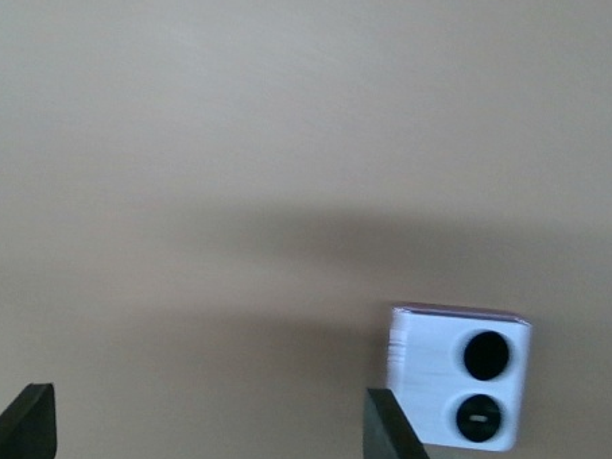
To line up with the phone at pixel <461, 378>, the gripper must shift right.
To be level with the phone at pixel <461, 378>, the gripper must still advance 14.0 centimeters.
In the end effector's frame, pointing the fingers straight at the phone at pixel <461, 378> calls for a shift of 13.9 centimeters right and 5.6 centimeters down.
